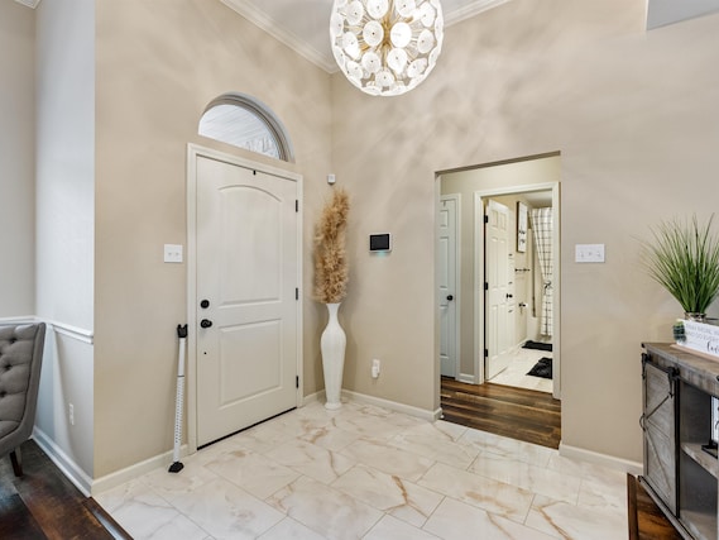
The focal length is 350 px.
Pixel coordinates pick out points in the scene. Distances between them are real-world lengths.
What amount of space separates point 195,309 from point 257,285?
536 millimetres

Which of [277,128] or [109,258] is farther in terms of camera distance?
[277,128]

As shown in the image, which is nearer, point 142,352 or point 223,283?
point 142,352

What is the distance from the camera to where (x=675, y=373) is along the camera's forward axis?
5.16 ft

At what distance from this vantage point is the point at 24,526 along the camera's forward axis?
1.85 metres

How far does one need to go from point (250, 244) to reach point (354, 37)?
171cm

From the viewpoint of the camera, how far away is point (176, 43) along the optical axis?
8.05ft

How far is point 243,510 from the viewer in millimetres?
1900

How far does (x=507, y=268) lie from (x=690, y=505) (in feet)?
11.0

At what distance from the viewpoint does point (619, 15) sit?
83.9 inches

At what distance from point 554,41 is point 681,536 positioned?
2.93 m

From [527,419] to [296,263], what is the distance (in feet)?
8.05

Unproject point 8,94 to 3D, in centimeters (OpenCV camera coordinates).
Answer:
(-264, -132, 278)

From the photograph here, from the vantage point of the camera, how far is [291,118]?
3207mm

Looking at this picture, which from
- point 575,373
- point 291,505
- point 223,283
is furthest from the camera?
point 223,283

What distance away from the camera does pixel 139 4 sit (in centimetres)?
228

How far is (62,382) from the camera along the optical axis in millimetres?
2439

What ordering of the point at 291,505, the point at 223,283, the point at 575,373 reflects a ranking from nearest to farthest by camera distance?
the point at 291,505
the point at 575,373
the point at 223,283

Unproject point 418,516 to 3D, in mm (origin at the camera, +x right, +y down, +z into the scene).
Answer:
(310, 1273, 1794)

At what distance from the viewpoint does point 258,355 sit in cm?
297

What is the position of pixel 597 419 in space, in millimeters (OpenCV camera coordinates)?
(1567, 983, 2230)

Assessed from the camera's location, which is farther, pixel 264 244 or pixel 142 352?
pixel 264 244

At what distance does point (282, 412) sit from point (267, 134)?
2.48m
